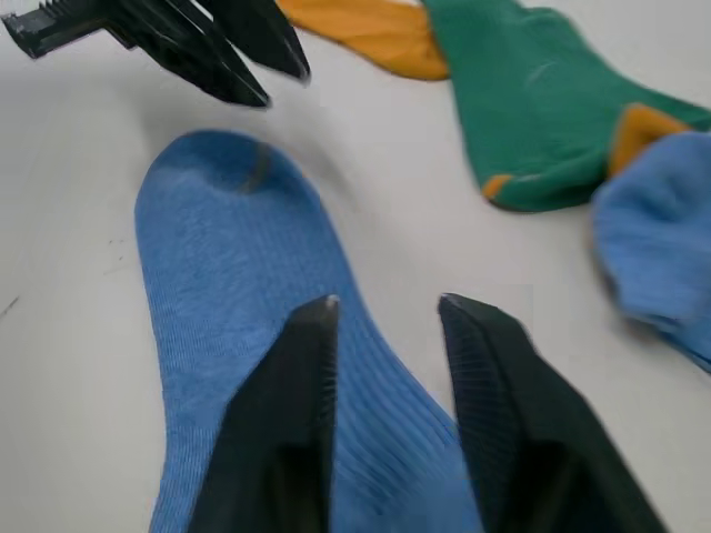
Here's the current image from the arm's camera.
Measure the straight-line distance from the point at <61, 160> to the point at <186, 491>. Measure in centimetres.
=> 18.7 centimetres
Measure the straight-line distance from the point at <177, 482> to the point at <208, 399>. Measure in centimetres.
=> 2.5 centimetres
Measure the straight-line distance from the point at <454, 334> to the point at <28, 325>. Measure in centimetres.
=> 16.2 centimetres
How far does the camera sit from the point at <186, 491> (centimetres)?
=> 12.2 centimetres
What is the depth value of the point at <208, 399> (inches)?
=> 5.5 inches
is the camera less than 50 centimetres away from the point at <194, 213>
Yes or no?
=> Yes
